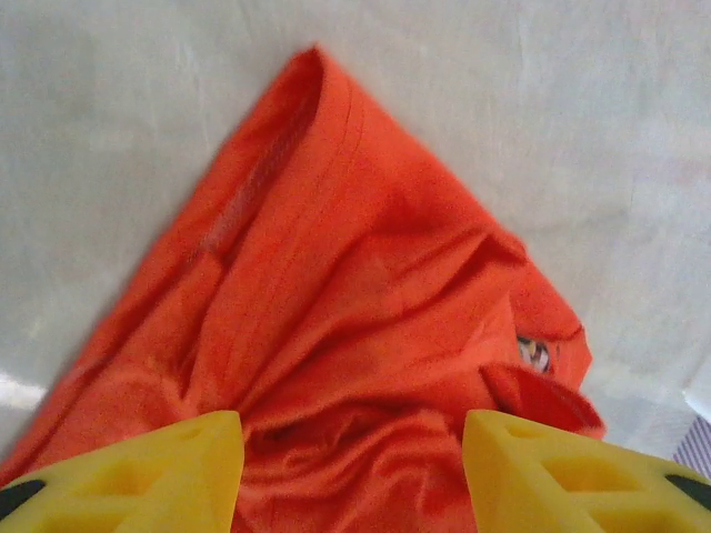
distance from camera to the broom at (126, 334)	Not in view
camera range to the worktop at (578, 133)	239 millimeters
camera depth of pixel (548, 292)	251 millimeters
